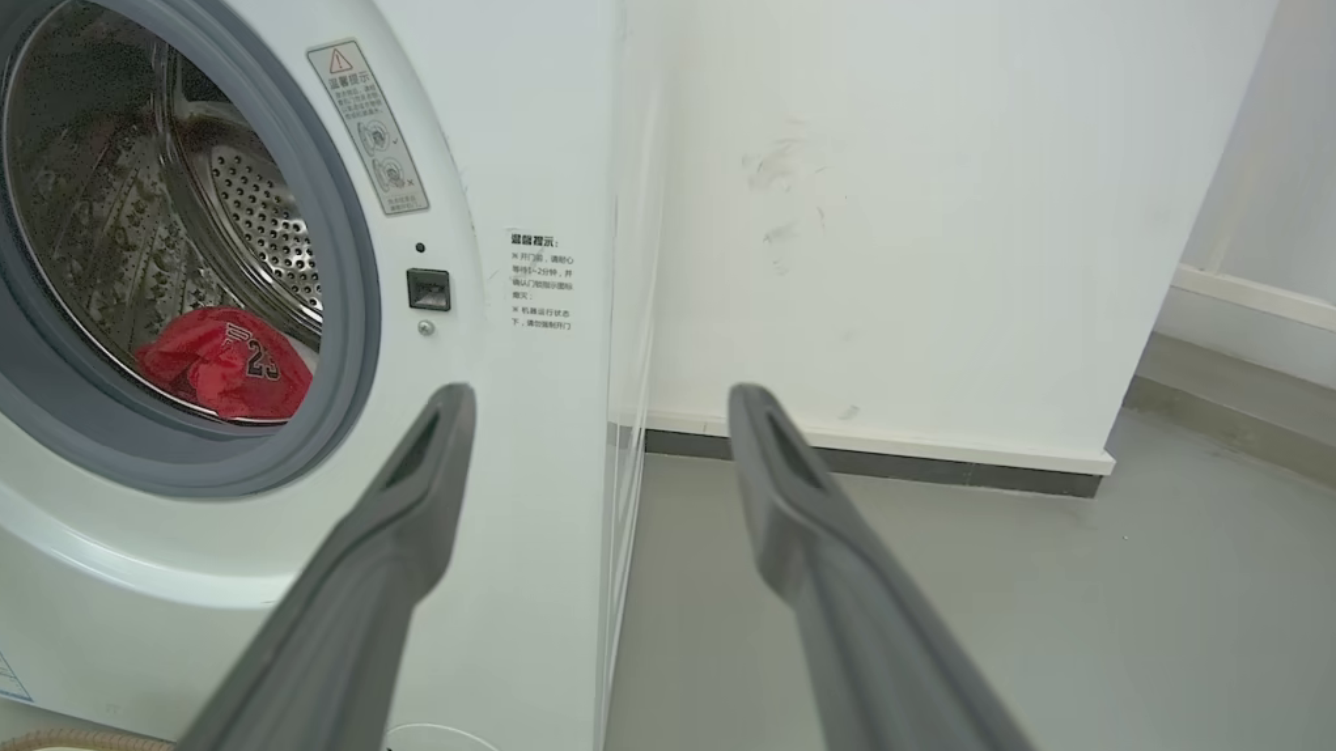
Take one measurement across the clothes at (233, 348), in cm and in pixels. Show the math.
Actual span ≈ 9.1 cm
Edges: (202, 408), (252, 314)
Span in the image = √((252 − 202)² + (408 − 314)²) = 106 px
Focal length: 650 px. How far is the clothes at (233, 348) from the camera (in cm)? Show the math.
Depth = focal length × actual span / span in the image = 650 × 9.1 / 106 = 55.8 cm
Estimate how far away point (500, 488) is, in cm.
36.7
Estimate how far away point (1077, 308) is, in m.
0.855
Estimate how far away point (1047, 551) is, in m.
0.867
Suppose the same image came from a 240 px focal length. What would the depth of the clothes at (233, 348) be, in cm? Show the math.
Depth = focal length × actual span / span in the image = 240 × 9.1 / 106 = 20.6 cm
